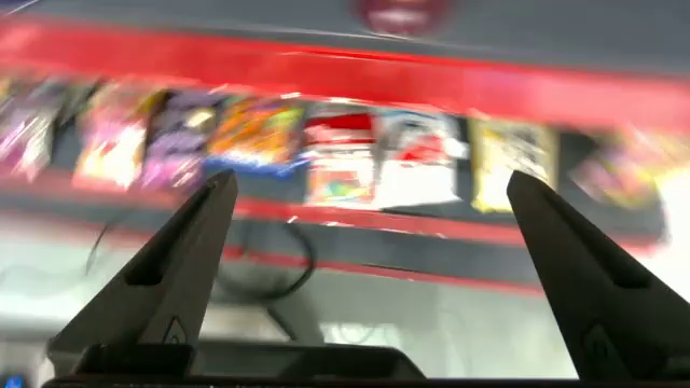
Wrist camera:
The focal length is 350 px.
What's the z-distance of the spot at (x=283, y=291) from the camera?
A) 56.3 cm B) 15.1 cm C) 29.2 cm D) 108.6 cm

D)

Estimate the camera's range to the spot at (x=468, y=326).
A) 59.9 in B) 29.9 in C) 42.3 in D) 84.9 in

C)

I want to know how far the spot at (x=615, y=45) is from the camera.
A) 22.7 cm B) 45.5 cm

A)

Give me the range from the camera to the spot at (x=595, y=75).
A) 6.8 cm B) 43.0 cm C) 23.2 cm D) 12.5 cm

C)

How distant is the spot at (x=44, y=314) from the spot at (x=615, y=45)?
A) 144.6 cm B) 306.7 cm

A)

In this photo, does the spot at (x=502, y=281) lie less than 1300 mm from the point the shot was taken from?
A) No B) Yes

B)

